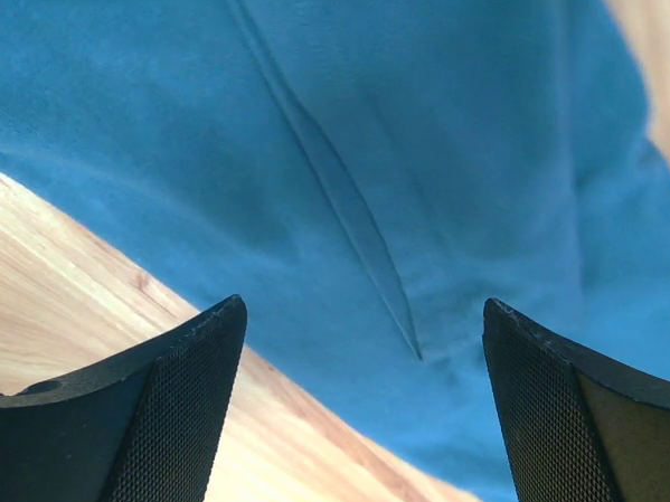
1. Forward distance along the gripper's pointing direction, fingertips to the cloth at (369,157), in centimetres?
4.1 cm in the pointing direction.
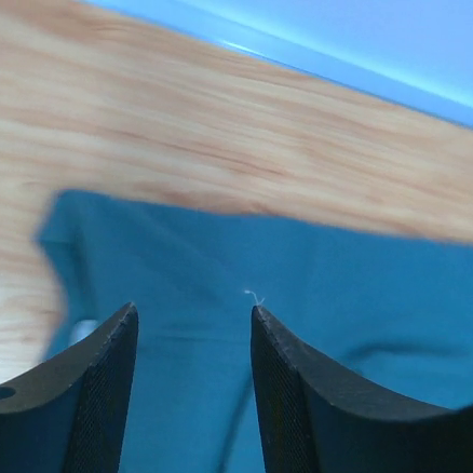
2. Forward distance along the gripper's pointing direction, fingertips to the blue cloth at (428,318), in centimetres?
13.9 cm in the pointing direction.
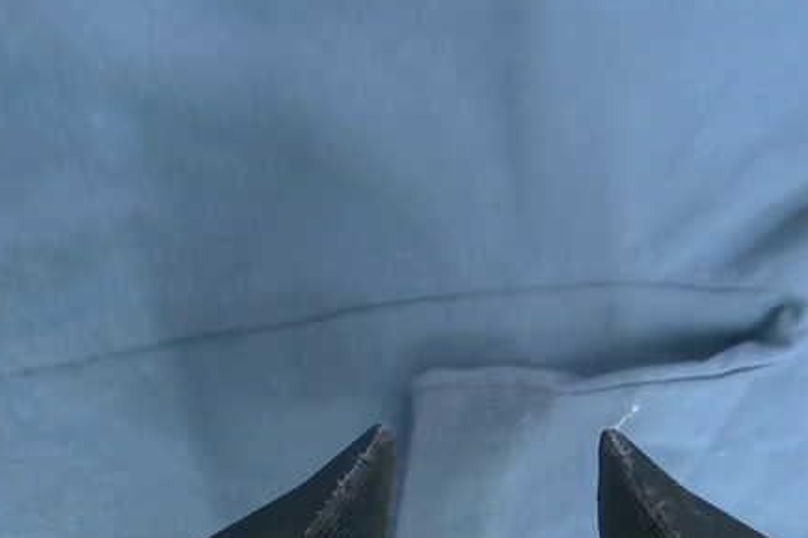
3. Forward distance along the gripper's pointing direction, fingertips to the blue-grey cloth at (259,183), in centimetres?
4.3 cm in the pointing direction.
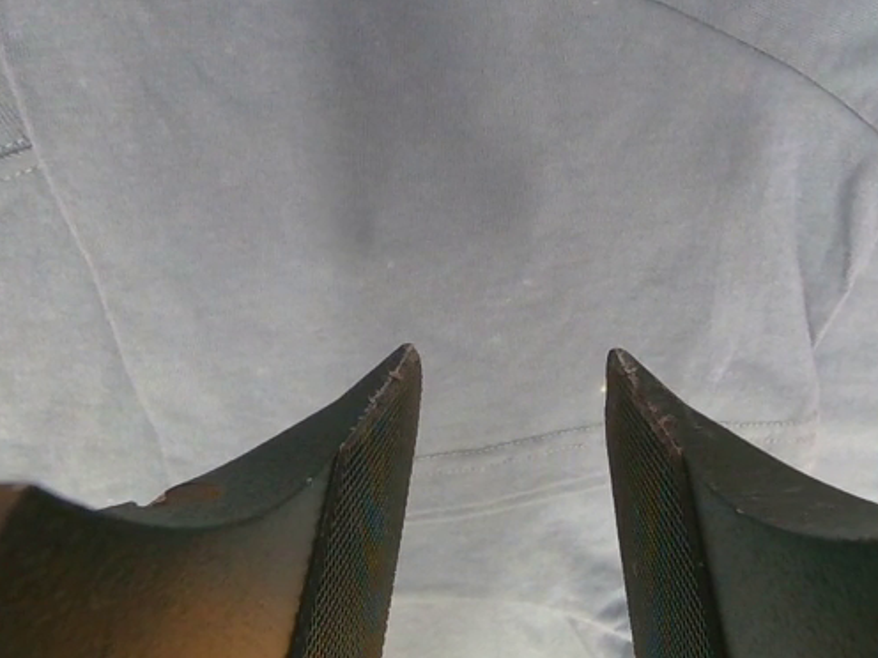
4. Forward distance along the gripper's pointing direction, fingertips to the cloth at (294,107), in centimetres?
5.0 cm in the pointing direction.
